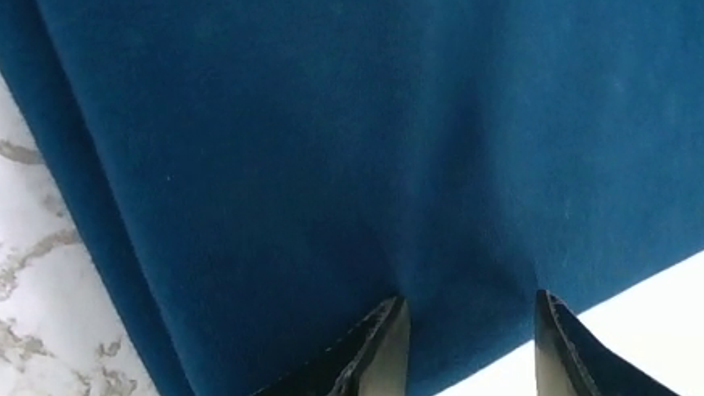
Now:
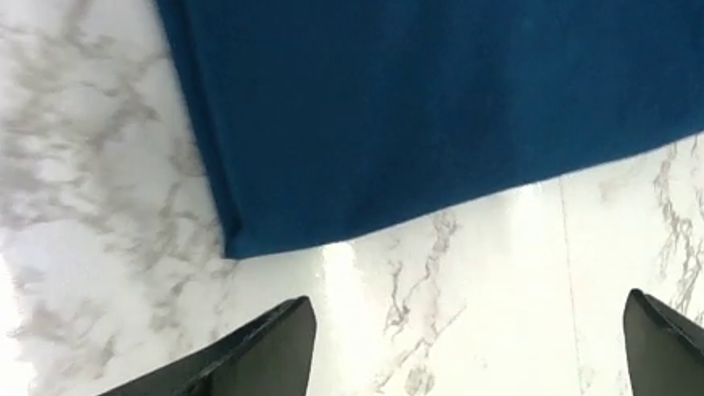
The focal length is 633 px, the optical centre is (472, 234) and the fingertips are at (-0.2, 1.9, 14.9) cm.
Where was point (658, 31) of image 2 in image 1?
out of view
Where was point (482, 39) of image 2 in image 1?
[557, 114]
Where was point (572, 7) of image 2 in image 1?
[672, 51]
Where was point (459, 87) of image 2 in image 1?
[528, 190]
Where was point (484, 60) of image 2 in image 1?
[560, 145]
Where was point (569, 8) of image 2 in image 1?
[668, 54]
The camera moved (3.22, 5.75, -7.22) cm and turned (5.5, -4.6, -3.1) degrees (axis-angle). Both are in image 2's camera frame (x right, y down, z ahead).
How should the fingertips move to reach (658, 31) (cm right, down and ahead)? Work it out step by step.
Same point in image 1: out of view, so can't triangulate
Depth ≈ 26.3 cm
Right of the camera = (x - centre x) * depth / focal length = (658 - 472) * 26.3 / 633 = 7.7 cm
Down from the camera = (y - centre y) * depth / focal length = (31 - 234) * 26.3 / 633 = -8.4 cm
From the fingertips = (right, down, depth) - fingertips = (7.7, -8.4, 26.3) - (-0.2, 1.9, 14.9) = (7.9, -10.3, 11.4) cm
Is that point where the fingertips would close? no
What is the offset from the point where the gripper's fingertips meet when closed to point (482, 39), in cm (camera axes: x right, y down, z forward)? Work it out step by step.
Same point in image 1: (557, 114)
Lens distortion: small
With the camera's turn undone = (557, 114) rotated by (-5.5, 4.6, 3.1) degrees = (613, 181)
Parallax in y = 181 - 39 = 142 px
Pixels from centre = 181 - 234 = -53 px
Depth = (focal length * move down - pixels from centre * move ahead) / parallax = (633 * 5.75 - (-53) * (-7.22)) / 142 = (3639.75 - 382.66) / 142 = 3257.09 / 142 = 22.9 cm
Right of the camera = (x - centre x) * depth / focal length = (482 - 472) * 22.9 / 633 = 0.4 cm
Down from the camera = (y - centre y) * depth / focal length = (39 - 234) * 22.9 / 633 = -7.1 cm
From the fingertips = (right, down, depth) - fingertips = (0.4, -7.1, 22.9) - (-0.2, 1.9, 14.9) = (0.6, -9.0, 8.0) cm
Is that point where the fingertips would close? no
